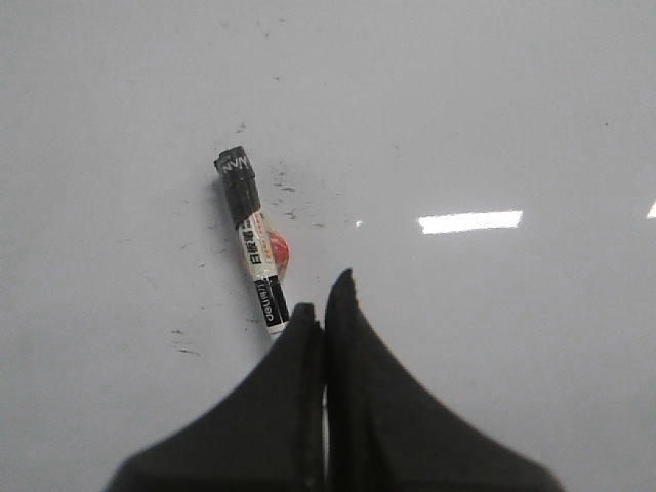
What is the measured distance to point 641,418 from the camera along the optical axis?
31.1cm

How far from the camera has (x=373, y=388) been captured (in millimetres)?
80

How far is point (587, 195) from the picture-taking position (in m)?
0.33

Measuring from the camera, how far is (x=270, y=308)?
29.2 centimetres

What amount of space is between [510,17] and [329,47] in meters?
0.12

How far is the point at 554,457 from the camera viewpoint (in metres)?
0.31

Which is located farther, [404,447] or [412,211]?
[412,211]

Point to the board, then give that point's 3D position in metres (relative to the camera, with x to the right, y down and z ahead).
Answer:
(492, 103), at (0.108, -0.080, 0.334)

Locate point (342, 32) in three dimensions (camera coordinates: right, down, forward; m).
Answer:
(0.009, -0.128, 0.339)

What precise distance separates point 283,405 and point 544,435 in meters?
0.29

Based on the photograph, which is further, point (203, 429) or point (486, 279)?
point (486, 279)

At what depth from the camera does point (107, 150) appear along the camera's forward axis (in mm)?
328

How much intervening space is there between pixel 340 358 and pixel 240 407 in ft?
0.10

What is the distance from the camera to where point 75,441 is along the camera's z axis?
0.31 metres

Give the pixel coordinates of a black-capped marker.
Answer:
[251,242]

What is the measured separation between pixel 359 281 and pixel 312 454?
255 millimetres

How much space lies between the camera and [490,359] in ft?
1.04

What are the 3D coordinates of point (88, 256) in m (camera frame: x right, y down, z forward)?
(-0.152, 0.021, 0.320)

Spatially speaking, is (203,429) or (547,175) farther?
(547,175)
